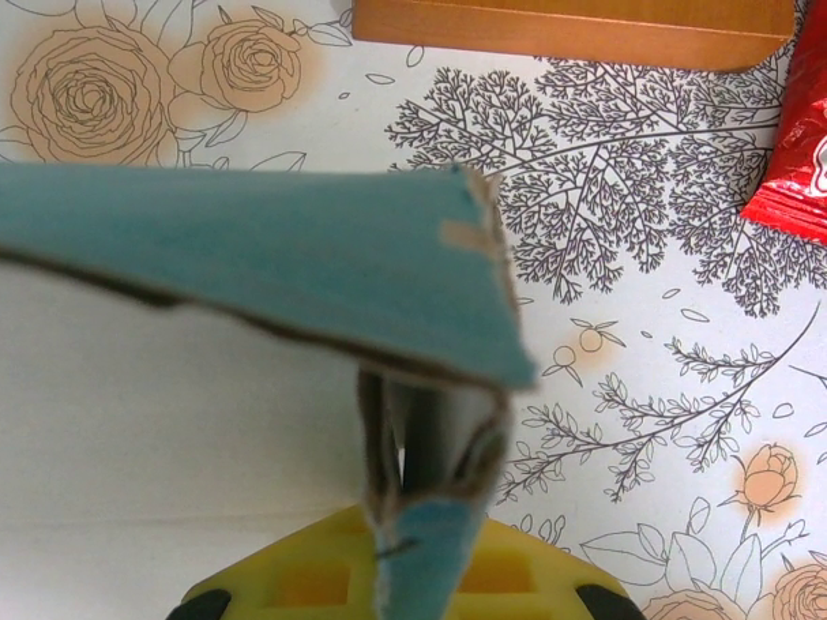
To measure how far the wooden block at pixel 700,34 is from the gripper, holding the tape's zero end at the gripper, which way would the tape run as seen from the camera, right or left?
Right
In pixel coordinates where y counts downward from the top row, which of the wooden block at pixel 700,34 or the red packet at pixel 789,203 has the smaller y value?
The wooden block
